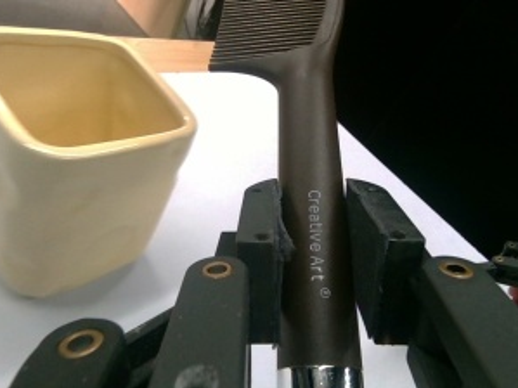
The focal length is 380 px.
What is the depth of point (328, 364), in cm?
7.3
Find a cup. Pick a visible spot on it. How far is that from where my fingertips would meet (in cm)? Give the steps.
Where the fingertips would meet: pixel (307, 229), depth ≈ 11.2 cm
Cup: pixel (63, 156), depth ≈ 13.3 cm
Ahead = object depth - fingertip depth = 13.3 - 11.2 = 2.1 cm
Right of the fingertips ≈ -8.5 cm
Down from the fingertips ≈ -2.5 cm
Total distance = sqrt(ahead^2 + right^2 + down^2) = sqrt(2.1^2 + (-8.5)^2 + (-2.5)^2) = 9.1 cm
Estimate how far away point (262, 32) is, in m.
0.139
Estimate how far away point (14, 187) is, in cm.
14.3
